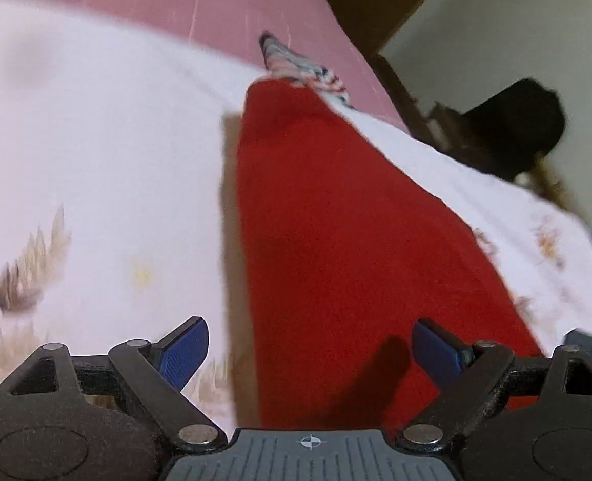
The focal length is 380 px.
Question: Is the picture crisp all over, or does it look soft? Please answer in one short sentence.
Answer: The picture looks soft and somewhat blurry, especially in the background.

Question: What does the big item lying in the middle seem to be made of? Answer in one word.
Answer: Fabric

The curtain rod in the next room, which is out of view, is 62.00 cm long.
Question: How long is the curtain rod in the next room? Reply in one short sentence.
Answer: The curtain rod in the next room is 62.00 cm long.

Question: depth of point column 503, row 11 relative to point column 197, row 190, how much more
Report lengths in m.
Answer: About 1.986 m.

Question: Tell me how far it is between point column 197, row 190 and the white floral sheet at pixel column 55, row 134. Report lengths in m.
Answer: About 0.111 m.

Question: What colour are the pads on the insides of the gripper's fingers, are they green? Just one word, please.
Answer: Blue

Question: Guess how far the white floral sheet at pixel column 55, row 134 is from the lens. Report lengths in m.
Answer: About 0.217 m.

Question: Estimate depth: point column 458, row 100. Report lengths in m.
Answer: About 2.599 m.

